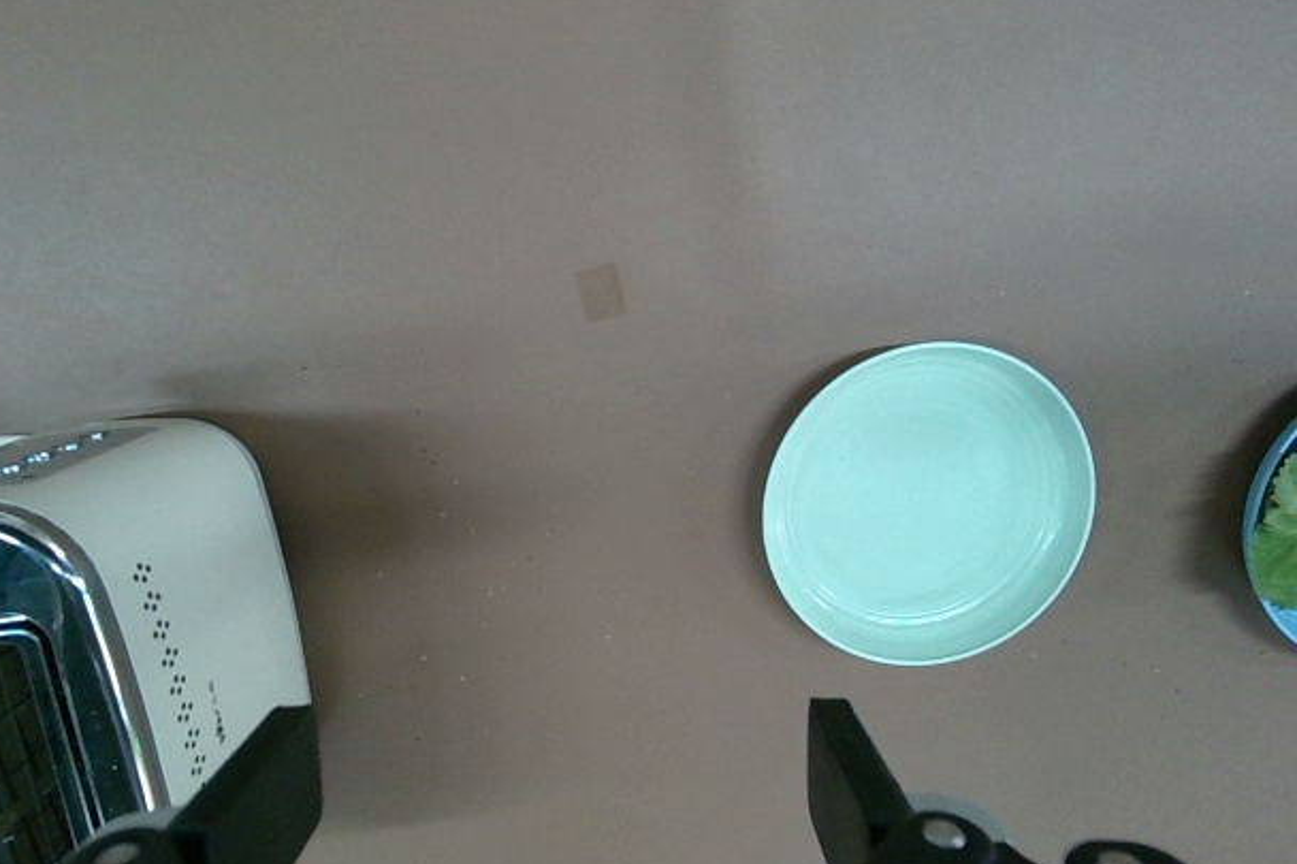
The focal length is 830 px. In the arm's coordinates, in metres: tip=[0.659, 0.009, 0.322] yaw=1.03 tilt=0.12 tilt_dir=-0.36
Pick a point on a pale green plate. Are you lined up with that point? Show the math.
Pale green plate: pixel (931, 504)
Spot straight below the gripper: (591, 399)
Offset right in the picture ≈ 0.204 m
Offset up in the picture ≈ -0.070 m
Picture right, in the arm's axes = (cos(yaw), sin(yaw)) = (cos(1.03), sin(1.03)) = (0.515, 0.857)
Picture up, in the arm's axes = (-sin(yaw), cos(yaw)) = (-0.857, 0.515)
Move = offset right × picture right + offset up × picture up = 0.204 × (0.515, 0.857) + (-0.070) × (-0.857, 0.515) = (0.165, 0.139) m
New position = tip + move = (0.659, 0.009) + (0.165, 0.139) = (0.824, 0.148) m
Length of the move = √(0.165² + 0.139²) = 0.216 m
Lined up (within 0.02 m)? 0.216 ≥ 0.02, so no
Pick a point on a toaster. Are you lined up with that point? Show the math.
Toaster: pixel (146, 589)
Spot straight below the gripper: (591, 399)
Offset right in the picture ≈ -0.187 m
Offset up in the picture ≈ -0.047 m
Picture right, in the arm's axes = (cos(yaw), sin(yaw)) = (cos(1.03), sin(1.03)) = (0.515, 0.857)
Picture up, in the arm's axes = (-sin(yaw), cos(yaw)) = (-0.857, 0.515)
Move = offset right × picture right + offset up × picture up = -0.187 × (0.515, 0.857) + (-0.047) × (-0.857, 0.515) = (-0.056, -0.184) m
New position = tip + move = (0.659, 0.009) + (-0.056, -0.184) = (0.603, -0.175) m
Length of the move = √((-0.056)² + (-0.184)²) = 0.192 m
Lined up (within 0.02 m)? 0.192 ≥ 0.02, so no
